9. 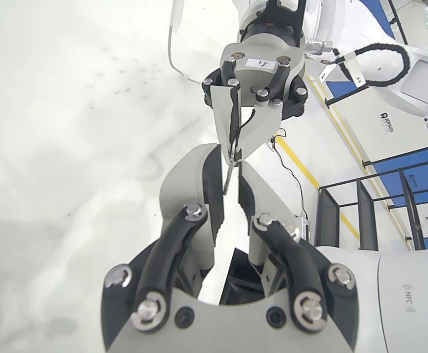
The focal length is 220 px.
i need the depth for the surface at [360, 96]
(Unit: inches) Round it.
120 inches
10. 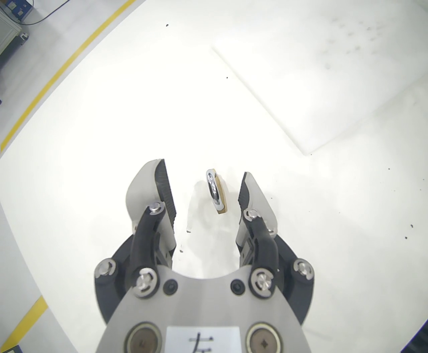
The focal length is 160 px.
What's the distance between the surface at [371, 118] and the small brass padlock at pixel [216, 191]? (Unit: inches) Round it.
8 inches
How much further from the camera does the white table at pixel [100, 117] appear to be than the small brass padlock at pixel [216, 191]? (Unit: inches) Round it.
4 inches
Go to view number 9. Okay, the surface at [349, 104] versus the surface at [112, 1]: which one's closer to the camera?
The surface at [112, 1]
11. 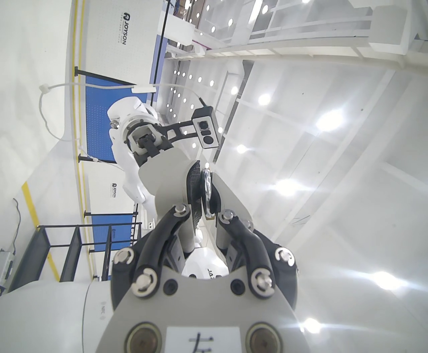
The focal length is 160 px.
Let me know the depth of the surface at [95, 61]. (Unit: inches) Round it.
82 inches
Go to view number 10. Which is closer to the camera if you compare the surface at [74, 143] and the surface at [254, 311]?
The surface at [254, 311]
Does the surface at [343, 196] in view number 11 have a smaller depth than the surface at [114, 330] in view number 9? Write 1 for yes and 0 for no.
0
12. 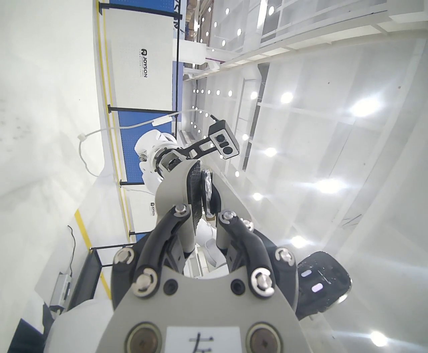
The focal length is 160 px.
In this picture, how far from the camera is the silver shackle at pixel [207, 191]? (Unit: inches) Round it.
4 inches
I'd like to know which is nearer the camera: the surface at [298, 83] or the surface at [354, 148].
The surface at [354, 148]
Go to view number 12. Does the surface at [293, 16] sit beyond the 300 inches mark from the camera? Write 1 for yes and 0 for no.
0
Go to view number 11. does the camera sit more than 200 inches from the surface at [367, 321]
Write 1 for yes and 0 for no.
0
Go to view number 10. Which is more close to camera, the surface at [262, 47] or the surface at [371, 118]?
The surface at [371, 118]
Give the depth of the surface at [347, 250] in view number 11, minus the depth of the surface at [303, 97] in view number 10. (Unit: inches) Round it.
112 inches
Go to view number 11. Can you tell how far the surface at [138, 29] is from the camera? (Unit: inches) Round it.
79 inches
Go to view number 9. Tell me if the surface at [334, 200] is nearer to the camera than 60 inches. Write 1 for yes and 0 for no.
0
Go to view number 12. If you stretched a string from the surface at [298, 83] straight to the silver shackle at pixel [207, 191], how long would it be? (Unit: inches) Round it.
201 inches
